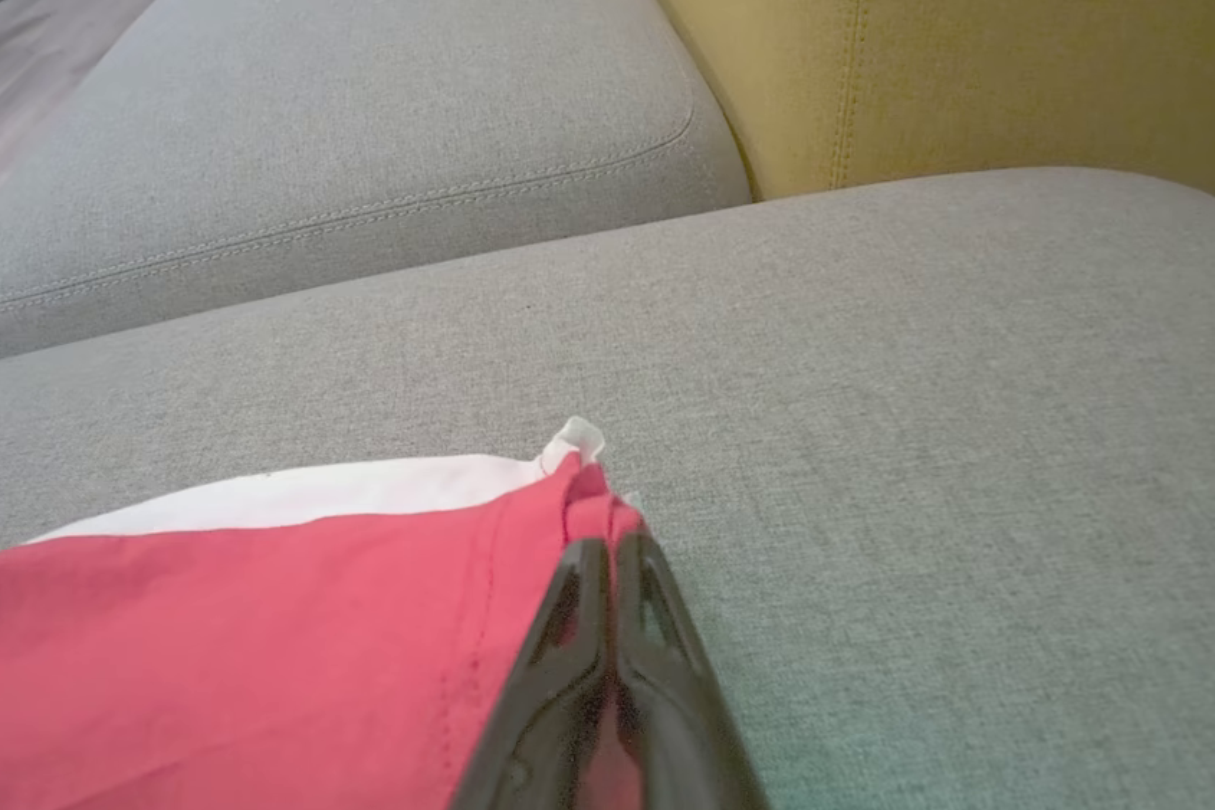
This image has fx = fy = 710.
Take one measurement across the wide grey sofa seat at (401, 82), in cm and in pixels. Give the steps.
True size ≈ 49.2 cm
Edge pixels: (19, 163), (671, 26)
Size in pixels = sqrt((671 - 19)^2 + (163 - 26)^2) = 666 px
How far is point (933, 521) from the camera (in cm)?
18.4
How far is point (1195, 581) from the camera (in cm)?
16.6
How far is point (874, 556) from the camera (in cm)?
17.9
